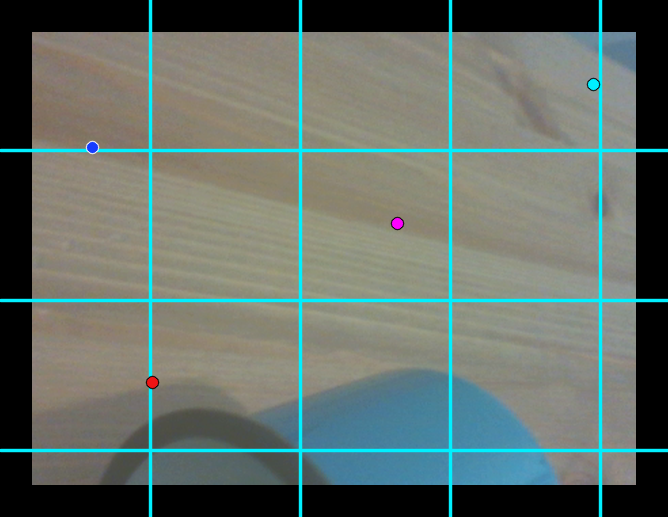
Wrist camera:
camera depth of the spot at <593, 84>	49.5 cm.
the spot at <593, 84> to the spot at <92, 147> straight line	34.1 cm.
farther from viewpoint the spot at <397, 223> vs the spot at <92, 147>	The spot at <397, 223>.
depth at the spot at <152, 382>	22.6 cm.
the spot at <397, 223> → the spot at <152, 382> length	13.2 cm.
